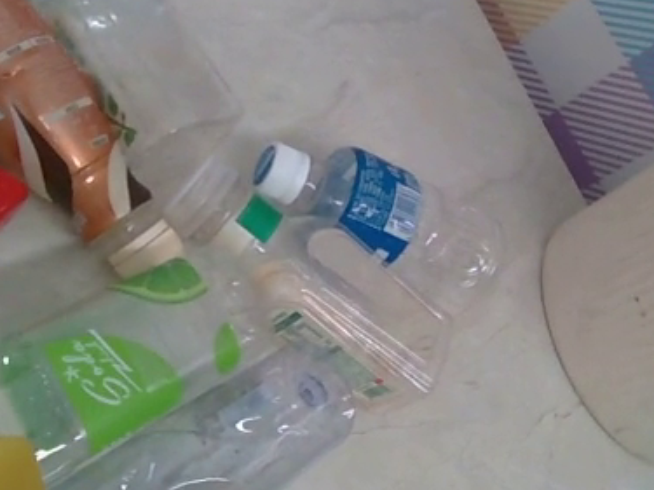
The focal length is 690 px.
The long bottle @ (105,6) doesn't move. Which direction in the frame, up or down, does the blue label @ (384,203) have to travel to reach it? up
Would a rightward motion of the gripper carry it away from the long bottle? yes
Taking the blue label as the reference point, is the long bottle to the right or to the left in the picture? left
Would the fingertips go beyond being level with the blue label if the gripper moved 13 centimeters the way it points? no
